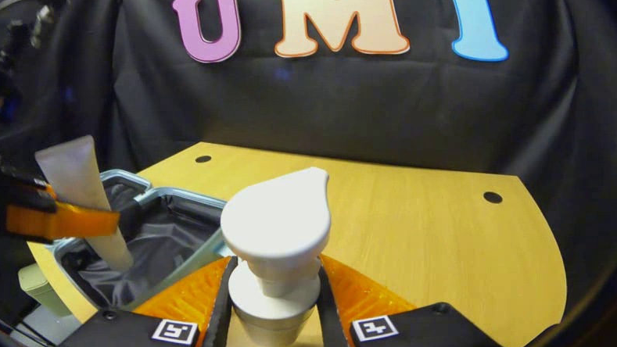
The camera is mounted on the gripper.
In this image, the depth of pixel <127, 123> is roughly 91.0cm.
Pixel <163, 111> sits 88.2cm from the camera.
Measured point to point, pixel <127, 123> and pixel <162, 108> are 22.7cm apart.
